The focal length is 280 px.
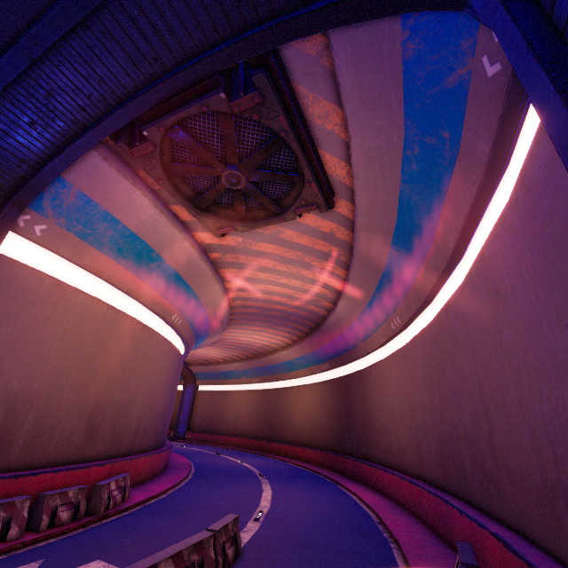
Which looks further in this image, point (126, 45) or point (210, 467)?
point (210, 467)

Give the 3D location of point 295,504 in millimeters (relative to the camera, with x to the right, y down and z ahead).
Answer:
(522, 10374, 13359)

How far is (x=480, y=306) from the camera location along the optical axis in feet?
25.7

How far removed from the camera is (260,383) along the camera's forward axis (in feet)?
137

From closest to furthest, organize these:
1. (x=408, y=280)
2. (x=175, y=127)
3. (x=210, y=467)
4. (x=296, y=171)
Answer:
(x=175, y=127) → (x=296, y=171) → (x=408, y=280) → (x=210, y=467)

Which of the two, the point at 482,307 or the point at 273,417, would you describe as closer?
the point at 482,307

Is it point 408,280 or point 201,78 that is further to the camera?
point 408,280

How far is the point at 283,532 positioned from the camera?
9.73m

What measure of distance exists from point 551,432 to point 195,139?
1153 cm

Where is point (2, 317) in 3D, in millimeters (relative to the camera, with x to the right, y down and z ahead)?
(-9092, 1074, 9164)

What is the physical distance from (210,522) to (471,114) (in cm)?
1437

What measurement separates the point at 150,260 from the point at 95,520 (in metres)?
10.1

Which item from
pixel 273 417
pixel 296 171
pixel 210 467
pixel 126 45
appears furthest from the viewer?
pixel 273 417

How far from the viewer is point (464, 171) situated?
22.3 feet

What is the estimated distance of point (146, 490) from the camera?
1342 centimetres

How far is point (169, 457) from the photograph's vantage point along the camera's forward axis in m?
20.0

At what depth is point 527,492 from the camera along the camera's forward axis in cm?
604

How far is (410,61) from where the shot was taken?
5.99m

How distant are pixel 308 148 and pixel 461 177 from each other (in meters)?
4.46

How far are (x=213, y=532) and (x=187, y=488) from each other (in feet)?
32.9

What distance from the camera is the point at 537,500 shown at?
224 inches

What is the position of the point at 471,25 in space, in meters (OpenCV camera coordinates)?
(3.12, -4.31, 4.73)

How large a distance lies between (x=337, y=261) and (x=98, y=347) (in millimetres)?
12392
